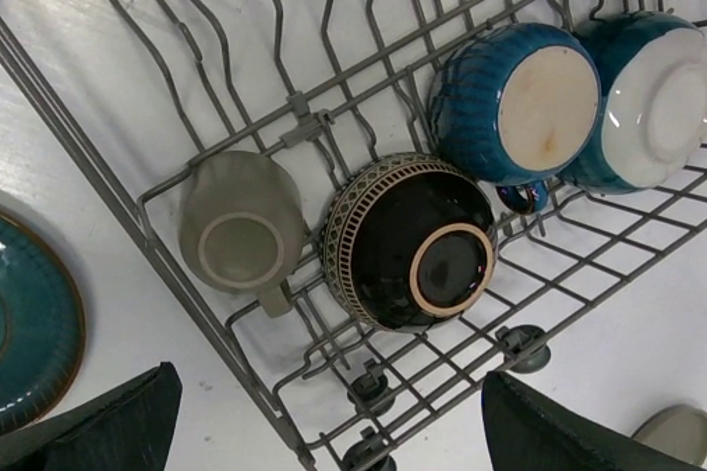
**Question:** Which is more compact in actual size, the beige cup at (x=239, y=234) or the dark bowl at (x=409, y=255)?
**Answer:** the beige cup

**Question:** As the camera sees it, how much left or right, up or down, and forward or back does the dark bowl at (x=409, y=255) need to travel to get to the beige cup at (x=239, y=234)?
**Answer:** 8.3 cm left, 0.6 cm up, 3.4 cm back

